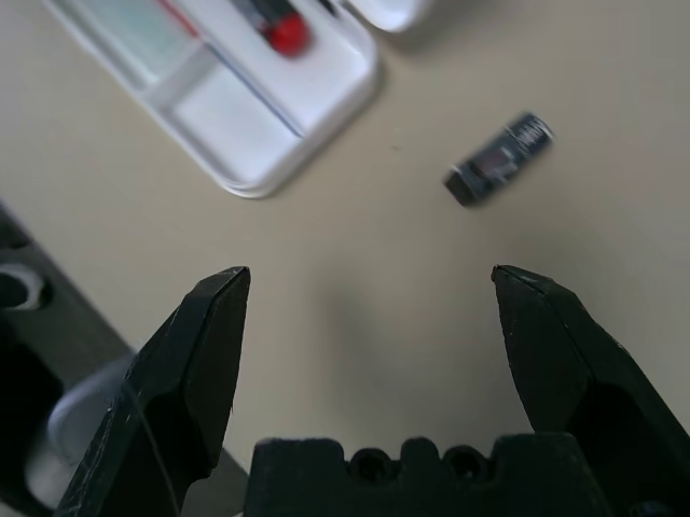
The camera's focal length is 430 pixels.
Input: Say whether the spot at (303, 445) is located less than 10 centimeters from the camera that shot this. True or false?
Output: True
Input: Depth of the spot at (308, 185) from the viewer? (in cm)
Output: 18.9
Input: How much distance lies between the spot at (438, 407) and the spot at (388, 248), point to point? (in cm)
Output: 7.2
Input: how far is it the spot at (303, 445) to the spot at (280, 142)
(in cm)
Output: 15.1
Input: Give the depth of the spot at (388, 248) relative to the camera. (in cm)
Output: 18.7
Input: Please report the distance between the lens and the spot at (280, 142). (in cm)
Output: 18.9
